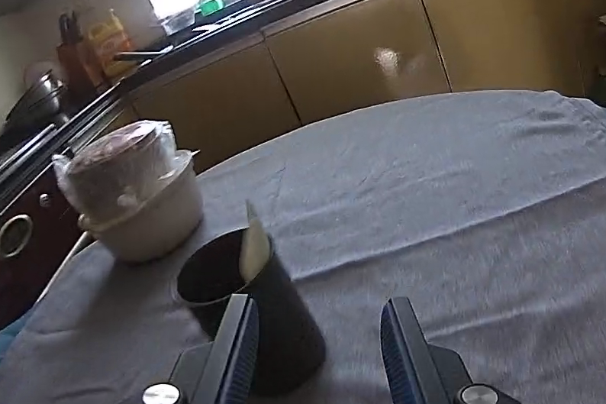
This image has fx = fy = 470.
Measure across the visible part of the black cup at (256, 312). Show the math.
True span ≈ 12.4 cm
Edges: (207, 244), (304, 379)
Span in pixels = √((304 − 207)² + (379 − 244)²) = 166 px
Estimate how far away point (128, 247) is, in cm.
56.4
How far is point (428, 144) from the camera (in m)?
0.567
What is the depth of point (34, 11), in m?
1.621
